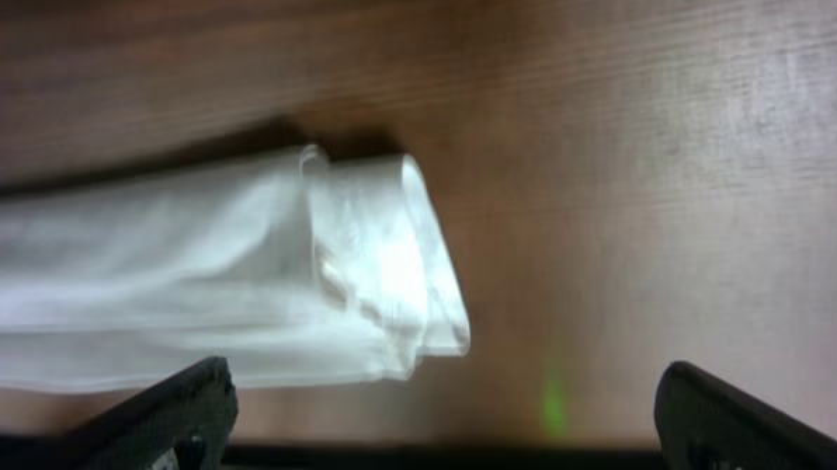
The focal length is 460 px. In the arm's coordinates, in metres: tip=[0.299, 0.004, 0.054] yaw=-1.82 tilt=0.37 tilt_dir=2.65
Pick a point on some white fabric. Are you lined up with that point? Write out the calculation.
White fabric: pixel (263, 261)
Spot straight below the gripper: (465, 177)
Error right in the image ≈ -0.063 m
Error up in the image ≈ -0.021 m
Image right, in the arm's axes = (cos(yaw), sin(yaw)) = (cos(-1.82), sin(-1.82)) = (-0.247, -0.969)
Image up, in the arm's axes = (-sin(yaw), cos(yaw)) = (0.969, -0.247)
Move = error right × image right + error up × image up = -0.063 × (-0.247, -0.969) + (-0.021) × (0.969, -0.247) = (-0.005, 0.066) m
Goal = tip + move = (0.299, 0.004) + (-0.005, 0.066) = (0.294, 0.070) m
Distance to move = √((-0.005)² + 0.066²) = 0.066 m
Lined up (within 0.02 m)? 0.066 ≥ 0.02, so no
